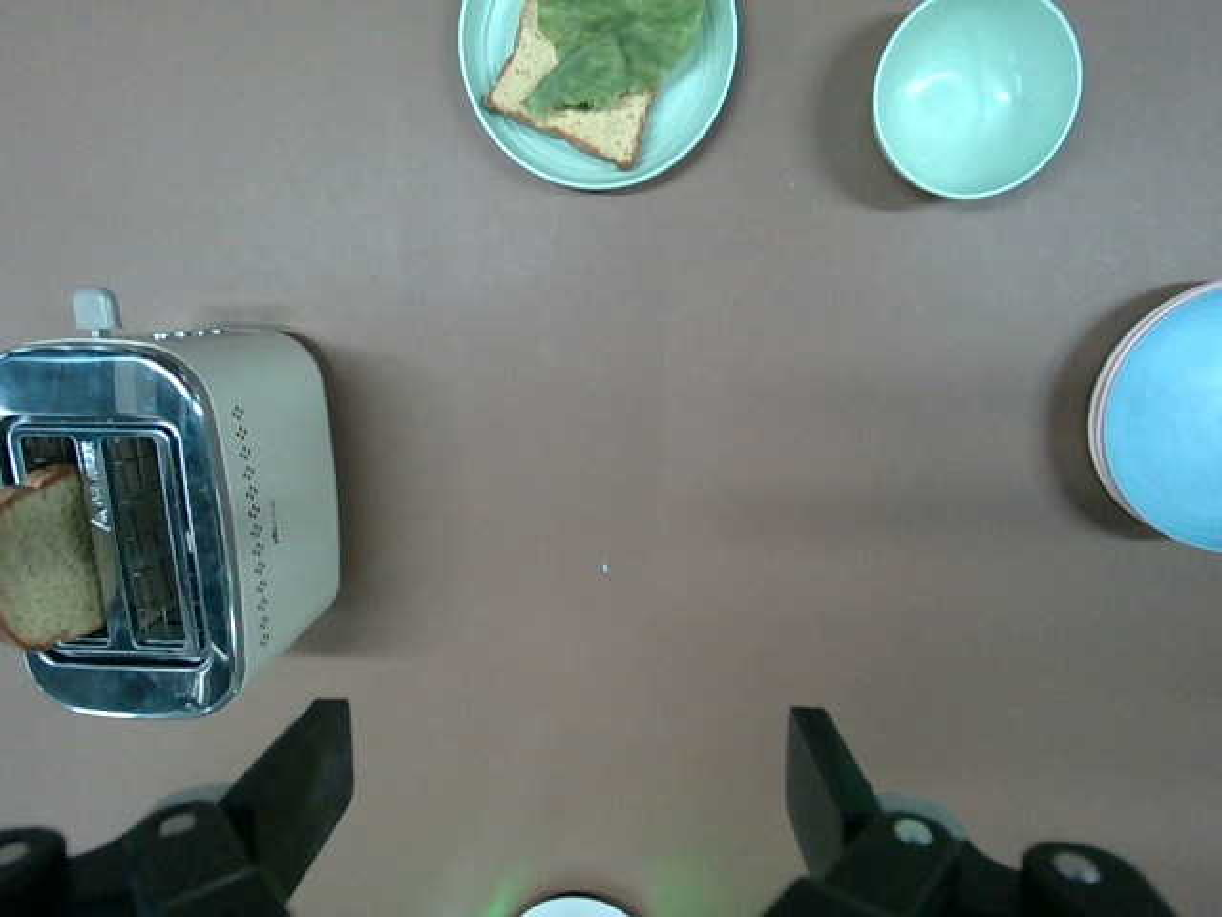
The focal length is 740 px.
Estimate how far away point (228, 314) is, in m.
0.601
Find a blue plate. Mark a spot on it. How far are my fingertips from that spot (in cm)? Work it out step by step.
Where the fingertips would meet: at (570, 746), depth ≈ 16.4 cm
Blue plate: at (1169, 426), depth ≈ 55.9 cm
Ahead = object depth - fingertip depth = 55.9 - 16.4 = 39.5 cm
Right of the fingertips ≈ 43.2 cm
Down from the fingertips ≈ -9.3 cm
Total distance = √(ahead² + right² + down²) = √(39.5² + 43.2² + (-9.3)²) = 59.3 cm
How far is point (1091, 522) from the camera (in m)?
0.600
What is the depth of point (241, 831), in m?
0.112
